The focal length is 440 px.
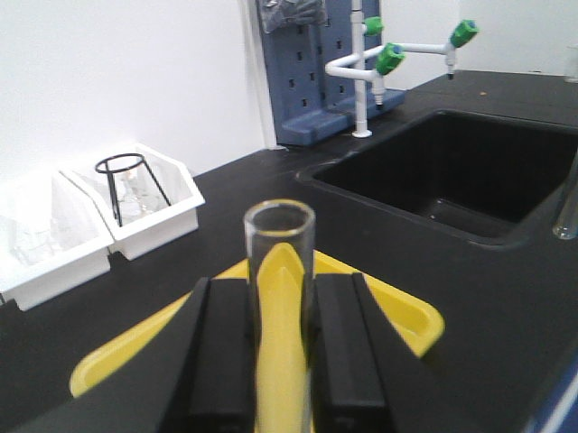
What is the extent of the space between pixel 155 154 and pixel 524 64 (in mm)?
1197

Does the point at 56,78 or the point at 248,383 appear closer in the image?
the point at 248,383

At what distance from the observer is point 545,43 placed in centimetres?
133.3

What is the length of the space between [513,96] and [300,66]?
605 millimetres

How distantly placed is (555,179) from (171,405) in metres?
1.145

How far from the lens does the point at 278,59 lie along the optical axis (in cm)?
103.0

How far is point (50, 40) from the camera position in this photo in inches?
29.50

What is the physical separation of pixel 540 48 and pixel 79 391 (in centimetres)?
147.9

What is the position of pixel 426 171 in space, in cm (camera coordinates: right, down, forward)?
(40.3, -6.8, 121.4)

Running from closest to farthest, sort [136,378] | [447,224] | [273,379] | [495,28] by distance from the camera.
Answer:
[136,378] < [273,379] < [447,224] < [495,28]

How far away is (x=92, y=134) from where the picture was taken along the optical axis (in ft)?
2.743

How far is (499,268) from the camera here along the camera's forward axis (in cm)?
58.9

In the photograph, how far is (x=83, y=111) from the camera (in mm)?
815

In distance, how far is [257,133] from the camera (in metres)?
1.086

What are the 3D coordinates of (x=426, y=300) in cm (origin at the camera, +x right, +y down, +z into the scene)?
(18.3, 12.9, 55.3)

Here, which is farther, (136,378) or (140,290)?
(140,290)

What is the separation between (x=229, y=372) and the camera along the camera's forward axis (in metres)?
0.086

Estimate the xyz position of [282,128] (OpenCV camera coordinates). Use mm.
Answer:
(9, -166, 1080)

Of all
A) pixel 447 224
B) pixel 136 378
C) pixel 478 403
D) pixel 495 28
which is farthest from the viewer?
pixel 495 28

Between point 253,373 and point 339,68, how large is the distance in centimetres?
89.5

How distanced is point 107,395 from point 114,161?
2.548 ft

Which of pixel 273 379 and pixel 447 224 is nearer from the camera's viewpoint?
pixel 273 379

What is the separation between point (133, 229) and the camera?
2.248ft
